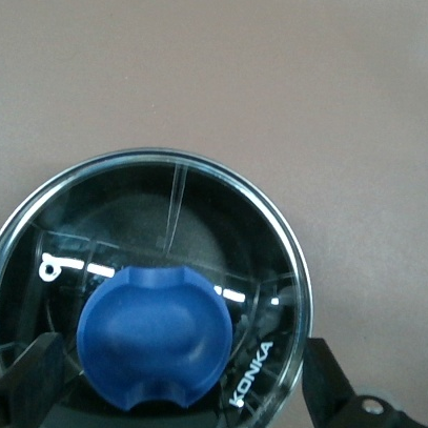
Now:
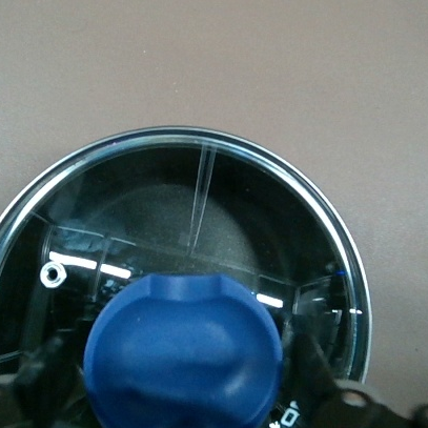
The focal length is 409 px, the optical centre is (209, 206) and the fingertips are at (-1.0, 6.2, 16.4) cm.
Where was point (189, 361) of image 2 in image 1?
[159, 335]
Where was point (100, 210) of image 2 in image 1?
[87, 217]
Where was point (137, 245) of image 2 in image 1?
[119, 248]
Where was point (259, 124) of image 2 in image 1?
[226, 141]
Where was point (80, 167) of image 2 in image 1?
[71, 182]
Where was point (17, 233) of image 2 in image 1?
[17, 239]
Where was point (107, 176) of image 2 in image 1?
[94, 188]
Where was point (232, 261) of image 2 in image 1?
[204, 261]
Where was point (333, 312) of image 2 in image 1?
[283, 301]
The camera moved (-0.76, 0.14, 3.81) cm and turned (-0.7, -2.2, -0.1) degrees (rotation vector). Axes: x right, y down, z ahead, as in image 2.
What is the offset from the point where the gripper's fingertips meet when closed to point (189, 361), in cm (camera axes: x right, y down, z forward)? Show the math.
Match in image 1: (159, 335)
Lens distortion: small
Without the rotation = (159, 335) rotated by (0.7, 2.2, 0.1) degrees = (175, 329)
Shift in y = 329 - 361 = -32 px
Pixels from centre = 329 - 206 = 123 px
Depth = (focal length * move down - pixels from centre * move ahead) / shift = (409 * 0.14 - 123 * 3.81) / (-32) = (57.26 - 468.63) / (-32) = -411.37 / (-32) = 12.9 cm
Right of the camera = (x - centre x) * depth / focal length = (189 - 209) * 12.9 / 409 = -0.6 cm
Down from the camera = (y - centre y) * depth / focal length = (361 - 206) * 12.9 / 409 = 4.9 cm
From the fingertips = (right, down, depth) - fingertips = (-0.6, 4.9, 12.9) - (-1.0, 6.2, 16.4) = (0.4, -1.3, -3.5) cm
Between the fingers? maybe
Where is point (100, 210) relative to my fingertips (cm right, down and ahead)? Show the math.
Match in image 1: (87, 217)
Lens distortion: small
Without the rotation = (87, 217) rotated by (0.7, 2.2, 0.1) degrees = (104, 212)
Shift in x = 104 - 100 = 4 px, too small to triangulate
Estimated depth ~ 24.2 cm
Right of the camera = (x - centre x) * depth / focal length = (100 - 209) * 24.2 / 409 = -6.4 cm
Down from the camera = (y - centre y) * depth / focal length = (210 - 206) * 24.2 / 409 = 0.2 cm
From the fingertips = (right, down, depth) - fingertips = (-6.4, 0.2, 24.2) - (-1.0, 6.2, 16.4) = (-5.4, -6.0, 7.8) cm
Between the fingers? no
